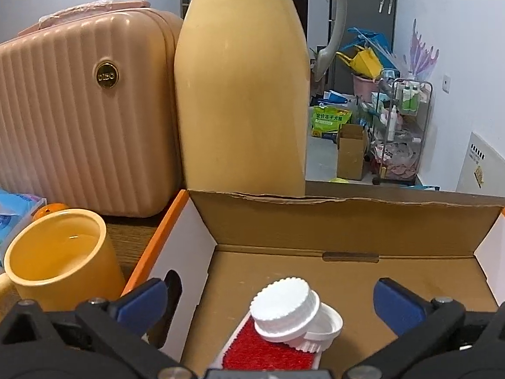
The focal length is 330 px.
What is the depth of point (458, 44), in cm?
128.5
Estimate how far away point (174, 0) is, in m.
2.553
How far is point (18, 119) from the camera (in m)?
0.287
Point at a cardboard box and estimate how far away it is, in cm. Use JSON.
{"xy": [353, 139], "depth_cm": 194.6}
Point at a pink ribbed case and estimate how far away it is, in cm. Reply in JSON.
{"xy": [55, 135], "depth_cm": 29.8}
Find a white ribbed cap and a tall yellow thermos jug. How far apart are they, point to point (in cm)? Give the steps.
White ribbed cap: pixel (283, 308), depth: about 16.9 cm
Tall yellow thermos jug: pixel (242, 54), depth: about 26.0 cm
Gap in the image plane: about 18.7 cm
Depth gap = 26.0 - 16.9 = 9.1 cm
Distance = sqrt(gap in the image plane^2 + depth gap^2) = sqrt(18.7^2 + 9.1^2) = 20.8 cm
